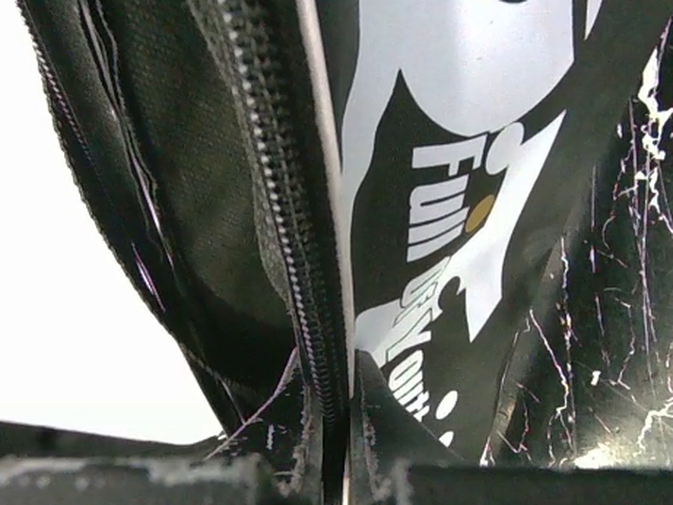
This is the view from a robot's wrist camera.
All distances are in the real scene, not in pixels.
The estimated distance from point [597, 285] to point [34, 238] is 23.7in.
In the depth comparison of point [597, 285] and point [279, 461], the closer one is point [279, 461].
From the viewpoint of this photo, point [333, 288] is 3.2in away.
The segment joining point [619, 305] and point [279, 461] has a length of 8.3in.
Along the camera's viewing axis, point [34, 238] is 25.4in out.
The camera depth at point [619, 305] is 9.5in.
